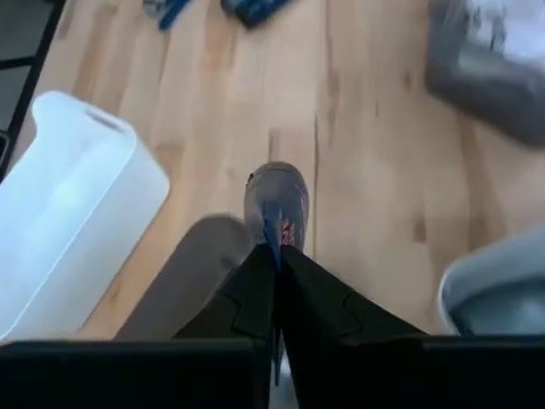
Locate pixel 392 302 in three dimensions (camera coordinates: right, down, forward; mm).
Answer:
(89, 73, 283)

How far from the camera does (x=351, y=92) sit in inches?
14.08

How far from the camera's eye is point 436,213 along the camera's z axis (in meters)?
0.301

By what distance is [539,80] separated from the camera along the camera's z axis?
9.66 inches

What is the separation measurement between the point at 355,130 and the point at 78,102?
9.82 inches

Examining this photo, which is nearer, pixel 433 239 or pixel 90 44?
pixel 433 239

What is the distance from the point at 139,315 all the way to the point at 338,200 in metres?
0.183

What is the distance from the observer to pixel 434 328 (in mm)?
271

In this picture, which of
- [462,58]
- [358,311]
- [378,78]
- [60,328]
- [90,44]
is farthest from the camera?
[90,44]

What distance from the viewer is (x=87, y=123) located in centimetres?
35.0

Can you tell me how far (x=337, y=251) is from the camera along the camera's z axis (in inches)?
12.02

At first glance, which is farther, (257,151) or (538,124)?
(257,151)

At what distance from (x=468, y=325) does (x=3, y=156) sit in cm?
48.3

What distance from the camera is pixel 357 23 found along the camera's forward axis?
38.7cm

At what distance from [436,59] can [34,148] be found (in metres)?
0.366

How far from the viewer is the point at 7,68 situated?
5.890 feet

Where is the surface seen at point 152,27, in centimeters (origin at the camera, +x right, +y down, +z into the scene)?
(-15.0, -22.1, 45.0)

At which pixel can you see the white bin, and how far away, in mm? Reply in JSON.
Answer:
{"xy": [44, 216], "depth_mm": 375}

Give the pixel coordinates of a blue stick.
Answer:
[276,216]
